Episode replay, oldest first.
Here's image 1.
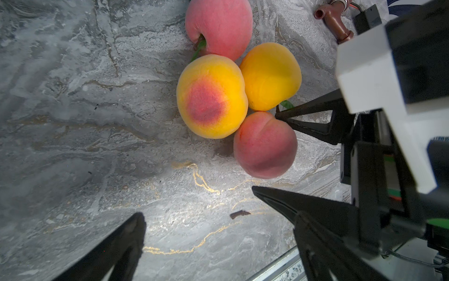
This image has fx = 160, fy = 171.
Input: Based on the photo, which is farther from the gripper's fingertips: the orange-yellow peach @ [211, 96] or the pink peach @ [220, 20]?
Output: the pink peach
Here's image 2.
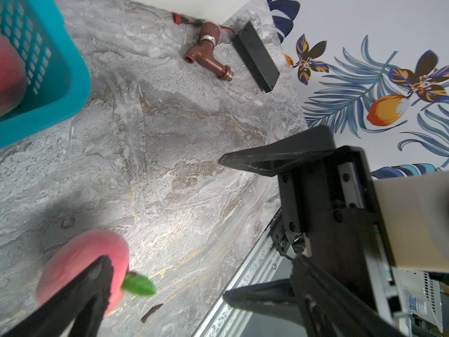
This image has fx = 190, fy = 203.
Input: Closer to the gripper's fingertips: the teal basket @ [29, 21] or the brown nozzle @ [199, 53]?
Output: the teal basket
